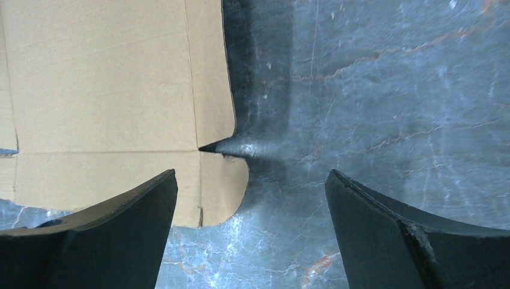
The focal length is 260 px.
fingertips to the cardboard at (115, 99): 171 mm
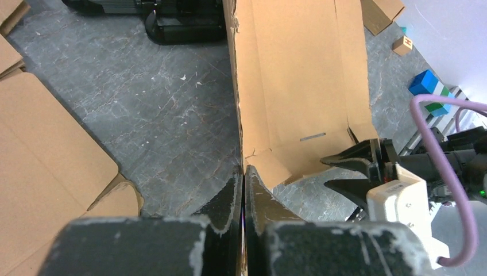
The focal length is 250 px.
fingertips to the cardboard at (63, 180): 249 mm
